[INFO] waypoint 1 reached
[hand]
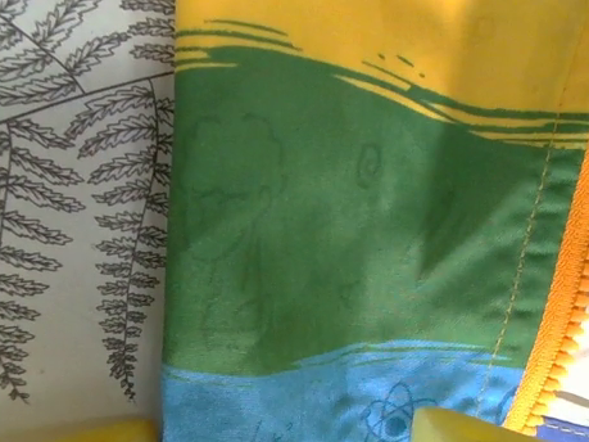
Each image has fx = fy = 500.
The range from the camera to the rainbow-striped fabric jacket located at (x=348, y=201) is 94 millimetres.
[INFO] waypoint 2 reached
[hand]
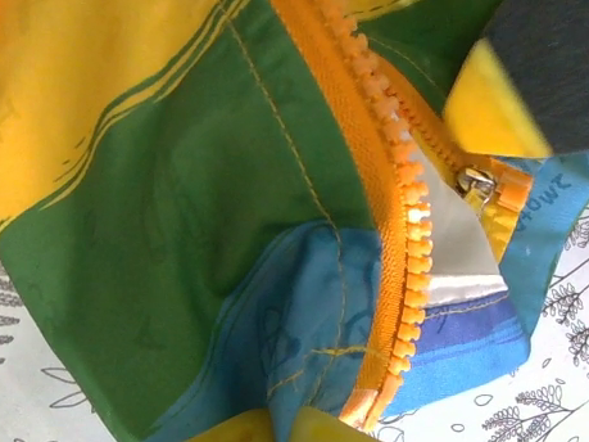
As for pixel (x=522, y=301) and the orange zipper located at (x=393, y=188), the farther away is pixel (x=522, y=301).
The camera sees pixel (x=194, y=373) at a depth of 104 millimetres.
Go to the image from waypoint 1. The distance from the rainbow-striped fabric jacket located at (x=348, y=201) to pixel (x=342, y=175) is 5 millimetres.
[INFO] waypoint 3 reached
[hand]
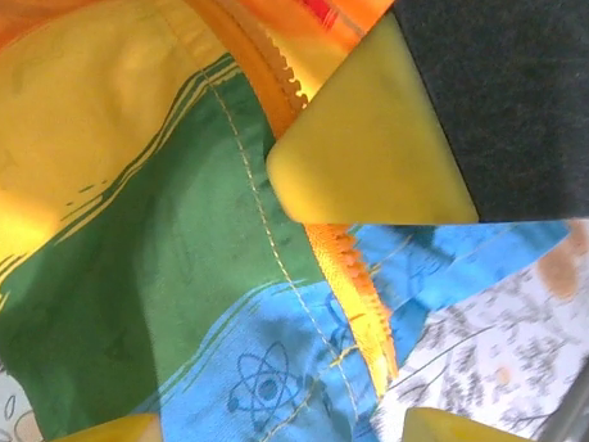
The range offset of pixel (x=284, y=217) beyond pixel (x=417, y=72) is 28 millimetres.
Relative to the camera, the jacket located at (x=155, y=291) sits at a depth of 105 millimetres.
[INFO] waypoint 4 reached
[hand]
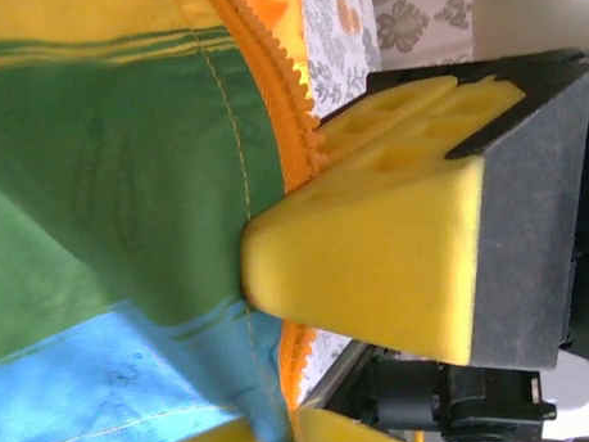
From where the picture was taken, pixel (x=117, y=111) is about 80 millimetres away.
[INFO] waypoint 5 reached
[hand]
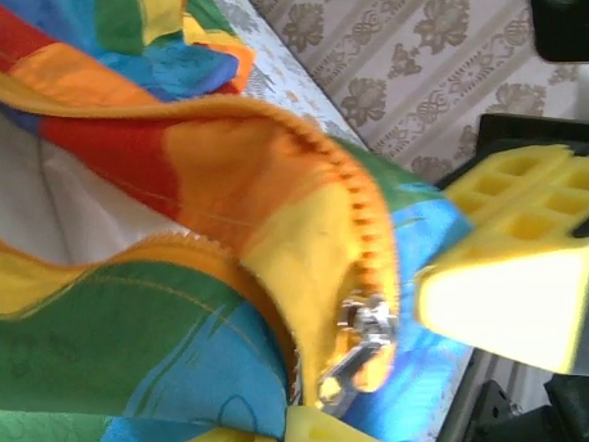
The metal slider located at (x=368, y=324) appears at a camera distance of 102 millimetres.
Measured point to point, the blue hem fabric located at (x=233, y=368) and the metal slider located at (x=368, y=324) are 32 millimetres apart.
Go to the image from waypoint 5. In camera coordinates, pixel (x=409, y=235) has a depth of 113 millimetres.
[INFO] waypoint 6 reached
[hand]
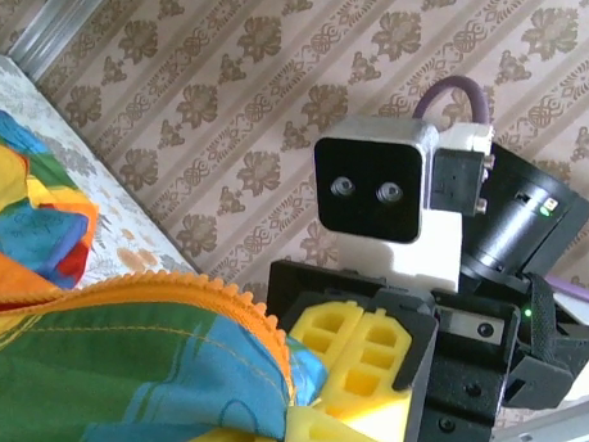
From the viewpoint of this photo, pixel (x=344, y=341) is 161 millimetres away.
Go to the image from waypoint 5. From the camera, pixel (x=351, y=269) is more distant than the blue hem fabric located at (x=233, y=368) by 21 millimetres.
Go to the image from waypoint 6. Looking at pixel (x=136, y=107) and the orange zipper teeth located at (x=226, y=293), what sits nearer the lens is the orange zipper teeth located at (x=226, y=293).
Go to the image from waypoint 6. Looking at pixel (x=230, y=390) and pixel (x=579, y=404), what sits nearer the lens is pixel (x=230, y=390).
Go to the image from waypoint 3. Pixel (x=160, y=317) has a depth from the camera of 105 millimetres.
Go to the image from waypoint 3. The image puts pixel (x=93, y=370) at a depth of 111 millimetres.
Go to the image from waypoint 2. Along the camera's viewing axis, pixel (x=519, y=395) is 164 millimetres out.
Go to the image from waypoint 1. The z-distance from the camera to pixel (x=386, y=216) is 98 millimetres.
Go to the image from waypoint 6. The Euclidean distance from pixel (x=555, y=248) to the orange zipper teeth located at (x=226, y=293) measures 228 millimetres.
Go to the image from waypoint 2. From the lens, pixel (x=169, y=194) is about 105 millimetres away.
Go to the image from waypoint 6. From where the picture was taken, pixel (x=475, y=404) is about 187 millimetres away.
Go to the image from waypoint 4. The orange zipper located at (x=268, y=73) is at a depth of 87 millimetres.
